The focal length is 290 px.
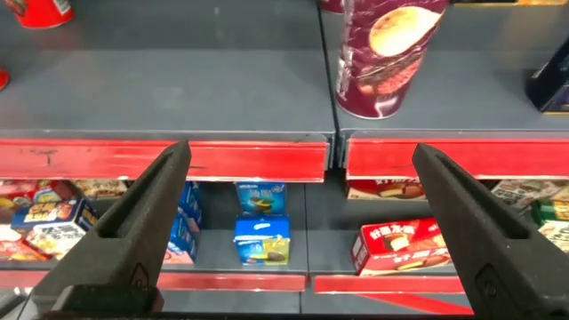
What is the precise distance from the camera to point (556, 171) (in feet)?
0.876

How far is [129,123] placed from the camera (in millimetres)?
265

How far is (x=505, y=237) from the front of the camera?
0.077 meters

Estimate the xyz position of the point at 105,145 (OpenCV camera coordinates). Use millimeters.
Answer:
(-155, -13, 254)

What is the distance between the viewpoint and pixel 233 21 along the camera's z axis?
14.99 inches

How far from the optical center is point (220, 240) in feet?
2.007

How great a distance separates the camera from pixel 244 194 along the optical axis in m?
0.592

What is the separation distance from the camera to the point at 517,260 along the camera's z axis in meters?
0.071

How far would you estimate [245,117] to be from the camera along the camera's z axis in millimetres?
269

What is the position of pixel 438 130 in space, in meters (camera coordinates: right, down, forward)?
(0.142, -0.027, 0.260)

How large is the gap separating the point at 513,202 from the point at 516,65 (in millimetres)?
445

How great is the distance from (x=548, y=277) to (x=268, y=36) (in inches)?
13.85

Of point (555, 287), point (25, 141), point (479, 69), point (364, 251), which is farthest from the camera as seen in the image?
point (364, 251)

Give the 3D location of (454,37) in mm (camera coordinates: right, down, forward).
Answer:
(212, -150, 351)

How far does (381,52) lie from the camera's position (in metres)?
0.221

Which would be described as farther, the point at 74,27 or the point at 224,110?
the point at 74,27

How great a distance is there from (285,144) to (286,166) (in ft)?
0.072

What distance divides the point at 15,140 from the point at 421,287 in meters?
0.666

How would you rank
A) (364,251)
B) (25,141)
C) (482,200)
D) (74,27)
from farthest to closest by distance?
(364,251) → (74,27) → (25,141) → (482,200)

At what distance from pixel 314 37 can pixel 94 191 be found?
2.010 ft

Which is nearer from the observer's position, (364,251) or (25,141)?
(25,141)

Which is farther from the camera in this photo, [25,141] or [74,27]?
[74,27]

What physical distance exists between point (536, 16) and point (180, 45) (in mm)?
461
